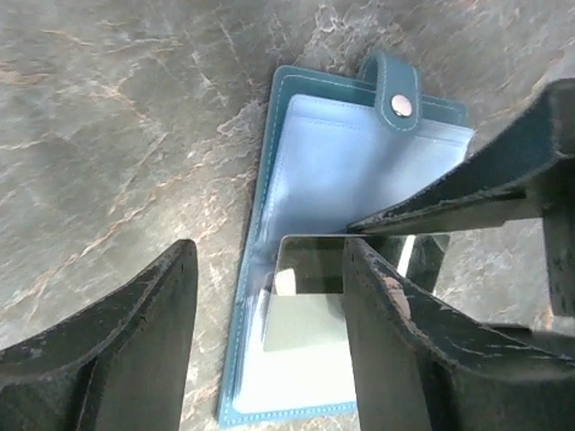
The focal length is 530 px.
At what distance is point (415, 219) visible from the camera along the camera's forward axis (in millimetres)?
201

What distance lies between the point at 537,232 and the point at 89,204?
0.832 ft

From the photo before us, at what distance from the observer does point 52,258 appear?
0.19 meters

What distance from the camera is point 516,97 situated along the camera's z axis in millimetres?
281

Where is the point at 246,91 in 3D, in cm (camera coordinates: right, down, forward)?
(-1.6, -4.9, 20.6)

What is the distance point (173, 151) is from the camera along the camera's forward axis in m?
0.20

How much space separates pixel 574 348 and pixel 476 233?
0.15m

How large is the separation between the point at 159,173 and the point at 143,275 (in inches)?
3.53

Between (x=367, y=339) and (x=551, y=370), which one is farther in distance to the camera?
(x=367, y=339)

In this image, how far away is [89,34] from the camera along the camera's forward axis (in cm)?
17.4

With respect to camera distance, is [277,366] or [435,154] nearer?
[277,366]

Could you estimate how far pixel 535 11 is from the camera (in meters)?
0.27

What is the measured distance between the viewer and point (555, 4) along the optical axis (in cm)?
27.7

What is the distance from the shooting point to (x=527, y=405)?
0.152 ft

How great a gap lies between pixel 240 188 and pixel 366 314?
0.12m

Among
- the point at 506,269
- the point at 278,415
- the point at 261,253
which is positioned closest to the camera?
the point at 261,253

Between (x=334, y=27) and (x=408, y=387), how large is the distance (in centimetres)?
17.4

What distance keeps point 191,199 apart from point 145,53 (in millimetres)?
57

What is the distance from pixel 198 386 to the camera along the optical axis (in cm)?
23.0

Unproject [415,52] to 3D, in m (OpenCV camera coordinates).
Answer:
(0.059, -0.075, 0.241)

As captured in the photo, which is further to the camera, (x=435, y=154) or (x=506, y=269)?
(x=506, y=269)

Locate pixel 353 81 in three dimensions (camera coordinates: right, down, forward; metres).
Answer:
(0.028, -0.057, 0.223)

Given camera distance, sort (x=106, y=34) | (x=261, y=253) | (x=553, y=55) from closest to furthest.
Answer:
(x=106, y=34)
(x=261, y=253)
(x=553, y=55)
